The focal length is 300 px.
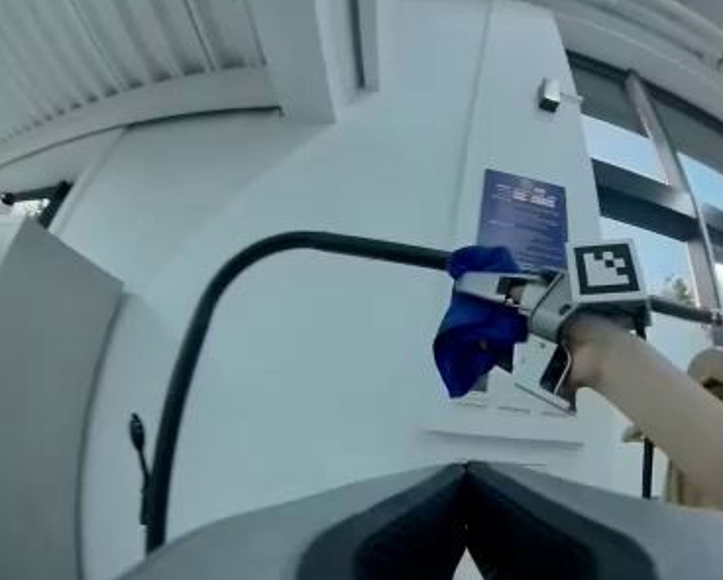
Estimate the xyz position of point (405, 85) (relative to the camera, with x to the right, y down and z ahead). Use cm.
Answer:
(14.1, -92.2, 122.5)

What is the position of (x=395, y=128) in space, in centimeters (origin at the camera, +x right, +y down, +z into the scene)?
(10.2, -62.2, 110.0)

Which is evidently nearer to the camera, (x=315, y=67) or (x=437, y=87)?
(x=315, y=67)

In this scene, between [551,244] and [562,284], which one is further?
[551,244]

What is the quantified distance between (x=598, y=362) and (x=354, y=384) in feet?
2.067

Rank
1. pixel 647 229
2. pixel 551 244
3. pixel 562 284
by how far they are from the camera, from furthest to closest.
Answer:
pixel 647 229 > pixel 551 244 > pixel 562 284

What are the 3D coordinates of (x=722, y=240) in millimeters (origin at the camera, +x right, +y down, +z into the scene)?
(2135, -404, 949)

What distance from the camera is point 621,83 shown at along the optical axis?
5.918 feet

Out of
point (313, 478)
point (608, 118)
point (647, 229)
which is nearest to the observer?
point (313, 478)

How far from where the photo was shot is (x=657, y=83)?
1.636 metres

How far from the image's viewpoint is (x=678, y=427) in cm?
12.1

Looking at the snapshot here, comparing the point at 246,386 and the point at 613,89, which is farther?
the point at 613,89

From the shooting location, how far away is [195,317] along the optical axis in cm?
34.1

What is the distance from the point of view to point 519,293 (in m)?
0.245

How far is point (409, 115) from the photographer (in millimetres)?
1127

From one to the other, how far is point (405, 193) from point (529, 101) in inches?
31.87

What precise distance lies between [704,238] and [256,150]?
2251 mm

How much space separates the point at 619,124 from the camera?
1584 millimetres

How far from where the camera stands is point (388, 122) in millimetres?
1120

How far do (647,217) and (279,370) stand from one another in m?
1.915

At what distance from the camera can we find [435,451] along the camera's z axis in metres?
0.643

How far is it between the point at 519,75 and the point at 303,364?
161.1cm

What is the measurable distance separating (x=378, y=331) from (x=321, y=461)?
1.177 ft
